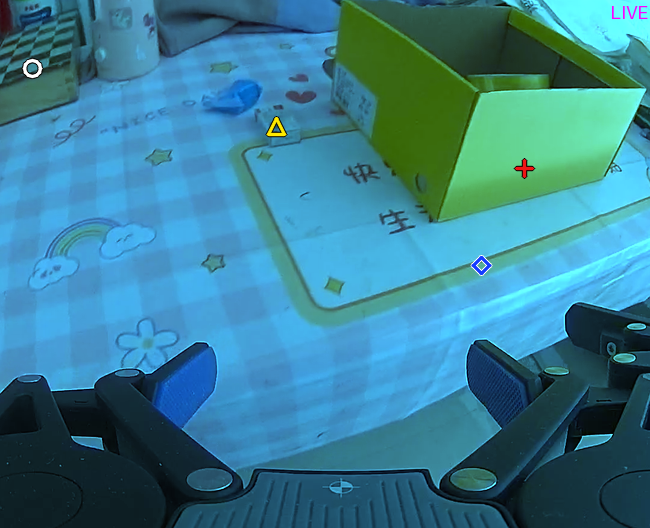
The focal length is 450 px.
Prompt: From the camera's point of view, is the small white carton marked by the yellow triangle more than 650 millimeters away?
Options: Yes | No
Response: No

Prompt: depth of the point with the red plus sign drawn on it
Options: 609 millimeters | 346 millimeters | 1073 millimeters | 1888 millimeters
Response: 346 millimeters

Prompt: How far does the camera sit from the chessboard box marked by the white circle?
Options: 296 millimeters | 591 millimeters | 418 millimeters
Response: 418 millimeters

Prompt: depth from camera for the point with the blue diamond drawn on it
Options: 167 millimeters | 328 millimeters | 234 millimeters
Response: 328 millimeters

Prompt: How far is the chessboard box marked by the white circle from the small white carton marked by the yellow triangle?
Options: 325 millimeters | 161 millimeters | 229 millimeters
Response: 325 millimeters

